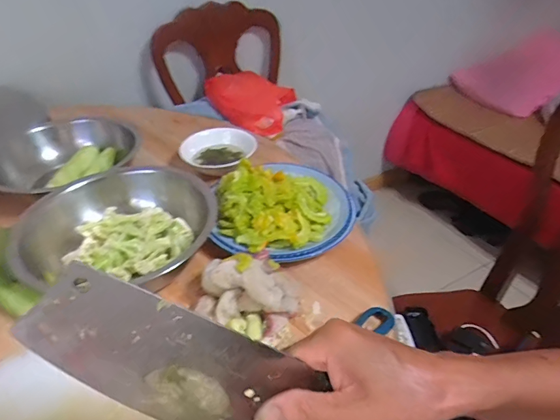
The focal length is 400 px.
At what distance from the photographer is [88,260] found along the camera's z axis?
1.827ft

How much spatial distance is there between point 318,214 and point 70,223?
366mm

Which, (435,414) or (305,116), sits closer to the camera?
(435,414)

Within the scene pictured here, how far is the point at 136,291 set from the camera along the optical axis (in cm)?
23.7

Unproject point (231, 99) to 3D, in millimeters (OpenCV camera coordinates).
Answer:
(-137, -311, 1135)

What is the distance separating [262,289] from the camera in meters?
0.49

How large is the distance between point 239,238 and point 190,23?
2.737 ft

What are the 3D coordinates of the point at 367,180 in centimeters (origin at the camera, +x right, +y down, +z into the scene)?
(43.0, -14.2, 197.9)

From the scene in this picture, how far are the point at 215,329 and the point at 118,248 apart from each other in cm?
36.9

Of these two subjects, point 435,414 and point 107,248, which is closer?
point 435,414

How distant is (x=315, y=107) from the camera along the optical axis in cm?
117.3

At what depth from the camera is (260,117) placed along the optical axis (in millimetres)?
1115

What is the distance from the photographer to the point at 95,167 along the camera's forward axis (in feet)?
2.59

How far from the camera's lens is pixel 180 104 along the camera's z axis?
1.17 m

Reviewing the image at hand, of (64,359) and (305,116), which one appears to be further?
(305,116)

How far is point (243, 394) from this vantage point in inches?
10.66

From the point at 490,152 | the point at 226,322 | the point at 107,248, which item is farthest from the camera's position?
the point at 490,152

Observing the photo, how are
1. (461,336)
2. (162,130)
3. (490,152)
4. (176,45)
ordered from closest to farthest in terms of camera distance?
(461,336)
(162,130)
(176,45)
(490,152)

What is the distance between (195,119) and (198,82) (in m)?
0.27

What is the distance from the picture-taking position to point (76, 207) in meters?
0.58

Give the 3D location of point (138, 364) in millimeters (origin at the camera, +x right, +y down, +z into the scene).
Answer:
(-88, 96, 250)

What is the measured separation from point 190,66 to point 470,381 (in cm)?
113.5

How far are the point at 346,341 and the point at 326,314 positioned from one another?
0.27 m
